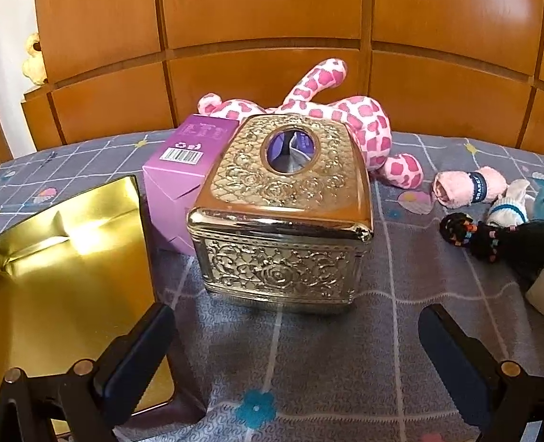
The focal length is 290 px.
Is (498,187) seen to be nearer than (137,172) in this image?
Yes

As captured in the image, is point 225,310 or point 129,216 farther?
point 129,216

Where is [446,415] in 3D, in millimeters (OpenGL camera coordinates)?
(121, -141, -146)

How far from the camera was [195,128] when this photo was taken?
28.4 cm

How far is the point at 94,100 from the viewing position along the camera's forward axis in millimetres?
561

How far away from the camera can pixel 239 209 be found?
175 mm

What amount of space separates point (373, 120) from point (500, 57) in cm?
39.9

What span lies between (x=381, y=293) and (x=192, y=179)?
18.5cm

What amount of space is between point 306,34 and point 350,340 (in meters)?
0.48

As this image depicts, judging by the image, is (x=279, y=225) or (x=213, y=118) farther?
(x=213, y=118)

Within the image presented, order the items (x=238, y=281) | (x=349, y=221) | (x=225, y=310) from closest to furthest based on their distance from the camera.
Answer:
(x=349, y=221) < (x=238, y=281) < (x=225, y=310)

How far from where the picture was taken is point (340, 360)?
195mm

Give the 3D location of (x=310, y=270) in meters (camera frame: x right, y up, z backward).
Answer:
(0.025, -0.033, -0.190)

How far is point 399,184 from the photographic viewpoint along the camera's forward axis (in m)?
0.35

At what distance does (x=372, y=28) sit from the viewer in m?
0.41

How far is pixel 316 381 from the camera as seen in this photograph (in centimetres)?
18.3

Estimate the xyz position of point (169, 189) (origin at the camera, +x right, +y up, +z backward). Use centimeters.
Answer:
(-8.7, 2.6, -23.6)

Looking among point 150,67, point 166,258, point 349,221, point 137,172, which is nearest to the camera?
point 349,221

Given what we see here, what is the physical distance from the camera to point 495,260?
244 mm

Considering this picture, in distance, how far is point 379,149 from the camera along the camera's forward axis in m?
0.30

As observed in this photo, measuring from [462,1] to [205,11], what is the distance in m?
0.47

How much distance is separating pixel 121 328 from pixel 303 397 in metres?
0.17

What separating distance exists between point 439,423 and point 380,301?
0.12 metres
